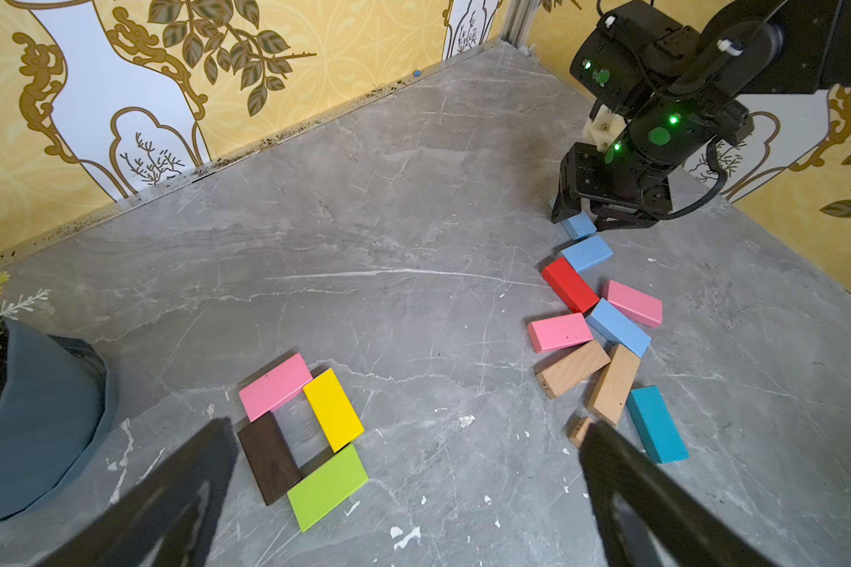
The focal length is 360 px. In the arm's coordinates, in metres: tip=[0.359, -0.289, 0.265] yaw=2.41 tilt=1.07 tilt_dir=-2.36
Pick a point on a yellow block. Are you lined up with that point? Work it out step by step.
Yellow block: at (325, 395)
Spot straight below the gripper: (373, 479)
Error right in the image ~ -0.045 m
Error up in the image ~ 0.059 m
Image right, in the arm's axes = (cos(yaw), sin(yaw)) = (cos(2.41), sin(2.41)) = (-0.744, 0.668)
Image up, in the arm's axes = (-sin(yaw), cos(yaw)) = (-0.668, -0.744)
Move = error right * image right + error up * image up = -0.045 * (-0.744, 0.668) + 0.059 * (-0.668, -0.744) = (-0.006, -0.074) m
Goal = tip + move = (0.359, -0.289) + (-0.006, -0.074) = (0.353, -0.363) m
Distance to move = sqrt((-0.006)**2 + (-0.074)**2) = 0.074 m
Lined up (within 0.02 m)? 0.074 >= 0.02, so no
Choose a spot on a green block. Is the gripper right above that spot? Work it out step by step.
Green block: at (336, 479)
Spot straight below the gripper: (373, 479)
Error right in the image ~ -0.030 m
Error up in the image ~ -0.001 m
Image right, in the arm's axes = (cos(yaw), sin(yaw)) = (cos(2.41), sin(2.41)) = (-0.744, 0.668)
Image up, in the arm's axes = (-sin(yaw), cos(yaw)) = (-0.668, -0.744)
Move = error right * image right + error up * image up = -0.030 * (-0.744, 0.668) + (-0.001) * (-0.668, -0.744) = (0.023, -0.019) m
Goal = tip + move = (0.359, -0.289) + (0.023, -0.019) = (0.382, -0.308) m
Distance to move = sqrt(0.023**2 + (-0.019)**2) = 0.030 m
Lined up (within 0.02 m)? 0.030 >= 0.02, so no
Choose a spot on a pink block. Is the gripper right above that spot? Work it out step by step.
Pink block: at (272, 390)
Spot straight below the gripper: (373, 479)
Error right in the image ~ -0.093 m
Error up in the image ~ 0.062 m
Image right, in the arm's axes = (cos(yaw), sin(yaw)) = (cos(2.41), sin(2.41)) = (-0.744, 0.668)
Image up, in the arm's axes = (-sin(yaw), cos(yaw)) = (-0.668, -0.744)
Move = error right * image right + error up * image up = -0.093 * (-0.744, 0.668) + 0.062 * (-0.668, -0.744) = (0.028, -0.108) m
Goal = tip + move = (0.359, -0.289) + (0.028, -0.108) = (0.387, -0.397) m
Distance to move = sqrt(0.028**2 + (-0.108)**2) = 0.112 m
Lined up (within 0.02 m)? 0.112 >= 0.02, so no
